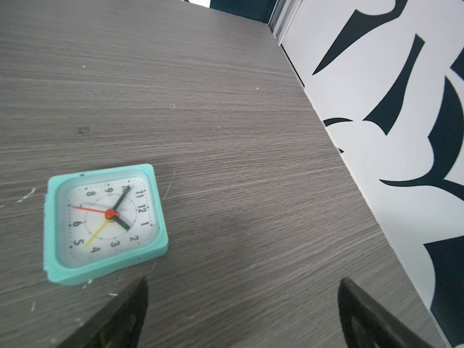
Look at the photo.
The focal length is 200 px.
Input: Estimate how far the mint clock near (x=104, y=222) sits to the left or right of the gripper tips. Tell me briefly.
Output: 91 mm left, approximately.
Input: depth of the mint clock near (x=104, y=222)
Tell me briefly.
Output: 121 mm, roughly.
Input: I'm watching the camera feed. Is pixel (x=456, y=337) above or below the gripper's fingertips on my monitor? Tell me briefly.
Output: Pixel (x=456, y=337) appears below the gripper's fingertips in the image.
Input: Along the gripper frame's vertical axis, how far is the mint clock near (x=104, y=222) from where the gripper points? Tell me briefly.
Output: That's 9 mm up, gripper frame.
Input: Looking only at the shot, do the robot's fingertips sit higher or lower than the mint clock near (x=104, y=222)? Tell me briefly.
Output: In the shot, the robot's fingertips appear lower than the mint clock near (x=104, y=222).
